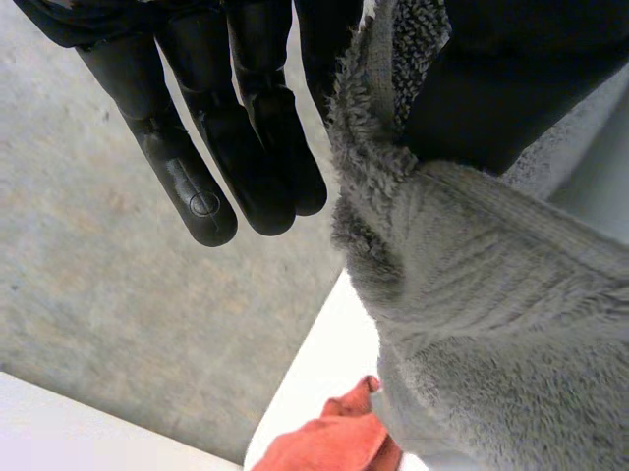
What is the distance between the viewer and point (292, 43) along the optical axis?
70.6 cm

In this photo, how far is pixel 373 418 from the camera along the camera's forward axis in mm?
360

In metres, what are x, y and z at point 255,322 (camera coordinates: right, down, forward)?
(-0.111, 0.154, 0.709)

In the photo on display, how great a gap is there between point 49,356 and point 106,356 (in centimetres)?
8.5

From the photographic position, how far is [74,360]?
2.074 ft

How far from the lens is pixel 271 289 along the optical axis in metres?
0.72

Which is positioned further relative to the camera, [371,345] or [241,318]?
[241,318]

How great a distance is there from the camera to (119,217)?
64.2cm

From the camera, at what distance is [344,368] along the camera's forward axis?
21.06 inches

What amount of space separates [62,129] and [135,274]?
0.854ft

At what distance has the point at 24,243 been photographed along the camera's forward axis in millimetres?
606

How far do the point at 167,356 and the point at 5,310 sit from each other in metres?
0.26

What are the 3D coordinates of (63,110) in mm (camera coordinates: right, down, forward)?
(-405, -207, 613)

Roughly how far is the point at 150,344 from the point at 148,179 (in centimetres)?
28.6

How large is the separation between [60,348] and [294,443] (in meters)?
0.46

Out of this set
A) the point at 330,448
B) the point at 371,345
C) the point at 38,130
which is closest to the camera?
the point at 330,448

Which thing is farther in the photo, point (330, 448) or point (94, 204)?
point (94, 204)

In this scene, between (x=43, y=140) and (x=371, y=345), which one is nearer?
(x=371, y=345)

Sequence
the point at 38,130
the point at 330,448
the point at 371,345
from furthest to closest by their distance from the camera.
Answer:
1. the point at 38,130
2. the point at 371,345
3. the point at 330,448

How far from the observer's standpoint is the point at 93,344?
63.9cm

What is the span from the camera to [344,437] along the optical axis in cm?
35.6

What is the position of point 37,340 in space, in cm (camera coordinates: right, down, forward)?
(-44.9, 16.5, 61.7)

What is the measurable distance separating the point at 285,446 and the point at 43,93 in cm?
63.4
